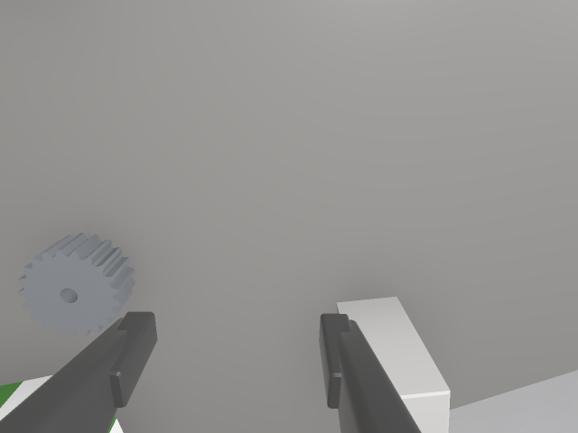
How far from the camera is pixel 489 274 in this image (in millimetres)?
193

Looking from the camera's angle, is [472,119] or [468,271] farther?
[468,271]

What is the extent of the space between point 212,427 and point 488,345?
0.159 m

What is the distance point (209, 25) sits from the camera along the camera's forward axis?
0.504ft

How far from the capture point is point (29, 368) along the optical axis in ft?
0.665

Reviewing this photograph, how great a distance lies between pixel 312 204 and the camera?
0.179 meters

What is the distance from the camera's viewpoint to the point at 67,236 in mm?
177

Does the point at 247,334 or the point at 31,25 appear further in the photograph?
the point at 247,334

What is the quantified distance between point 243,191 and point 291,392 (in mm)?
117

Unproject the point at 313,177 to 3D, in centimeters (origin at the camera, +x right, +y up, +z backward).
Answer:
(1.1, 1.8, -17.5)

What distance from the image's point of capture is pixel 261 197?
17.7 cm

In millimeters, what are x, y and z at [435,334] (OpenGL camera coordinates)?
(77, -62, -203)

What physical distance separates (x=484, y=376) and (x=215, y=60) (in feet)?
0.700

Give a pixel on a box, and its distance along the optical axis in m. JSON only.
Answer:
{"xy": [403, 359], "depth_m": 0.151}

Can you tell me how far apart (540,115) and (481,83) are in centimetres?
3.1

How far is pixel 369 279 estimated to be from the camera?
7.55 inches

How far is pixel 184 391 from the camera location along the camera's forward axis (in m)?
0.210
